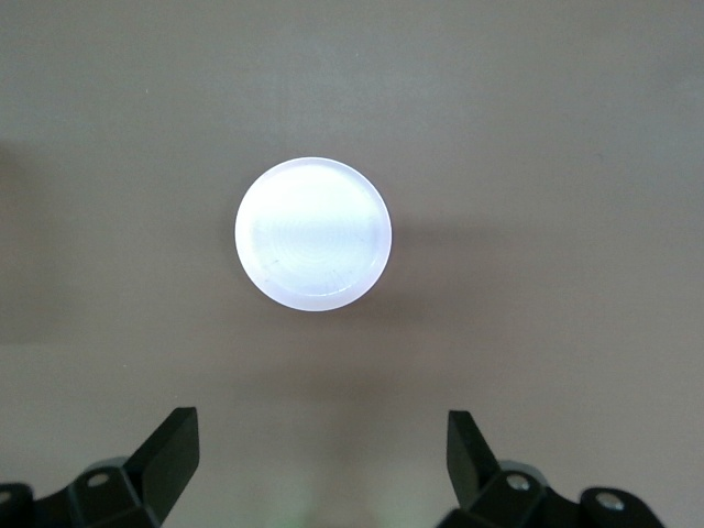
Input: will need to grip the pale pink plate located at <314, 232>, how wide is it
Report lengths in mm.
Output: 185 mm
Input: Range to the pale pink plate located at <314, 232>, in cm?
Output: 51.3 cm
